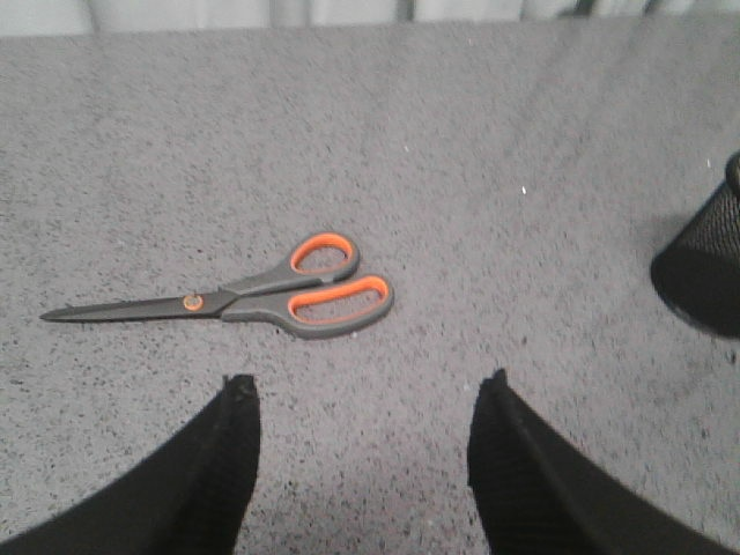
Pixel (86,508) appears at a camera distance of 6.8 cm.
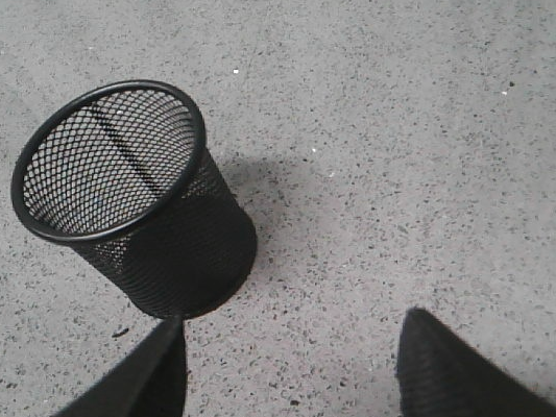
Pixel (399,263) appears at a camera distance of 26.8 cm.
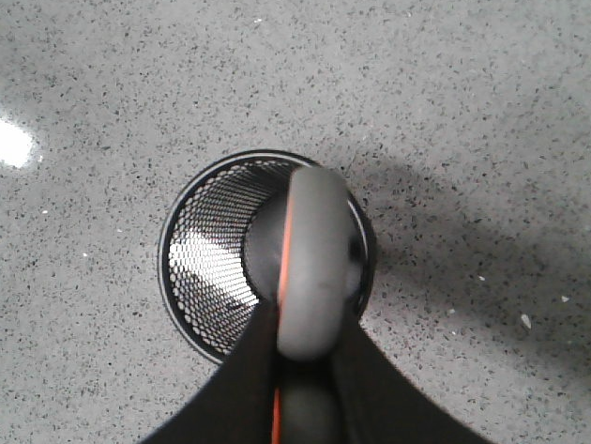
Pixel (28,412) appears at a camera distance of 31.4 cm.
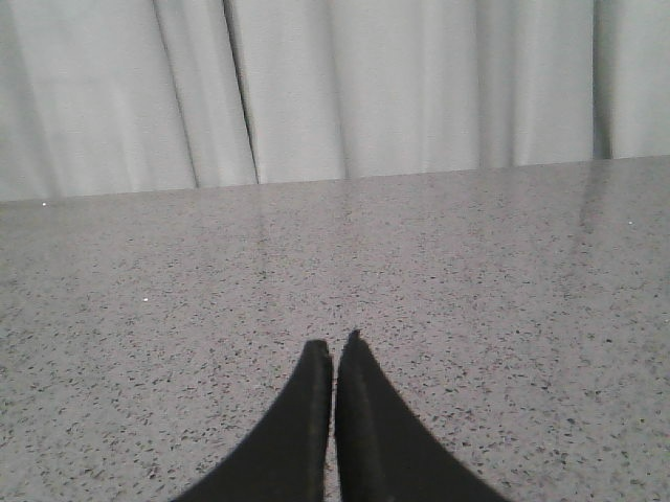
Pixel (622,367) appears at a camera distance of 26.1 cm.
